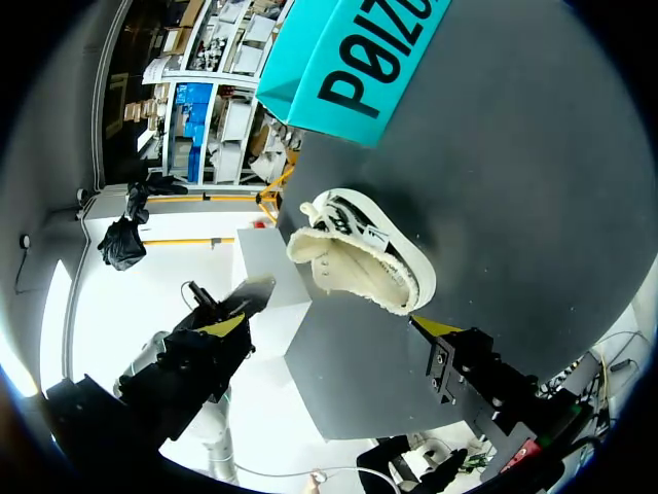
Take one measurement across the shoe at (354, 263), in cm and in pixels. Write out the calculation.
True size ≈ 12.7 cm
Endpoints: (327, 292), (393, 223)
Size in the image = sqrt((393 - 327)^2 + (292 - 223)^2) = 95 px
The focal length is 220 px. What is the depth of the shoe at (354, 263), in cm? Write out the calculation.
Distance from the camera = focal length * true size / size in the image = 220 * 12.7 / 95 = 29.4 cm
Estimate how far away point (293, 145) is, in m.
1.702
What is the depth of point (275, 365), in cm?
136.6
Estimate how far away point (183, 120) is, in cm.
173.2
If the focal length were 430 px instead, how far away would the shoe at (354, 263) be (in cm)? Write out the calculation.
Distance from the camera = focal length * true size / size in the image = 430 * 12.7 / 95 = 57.5 cm
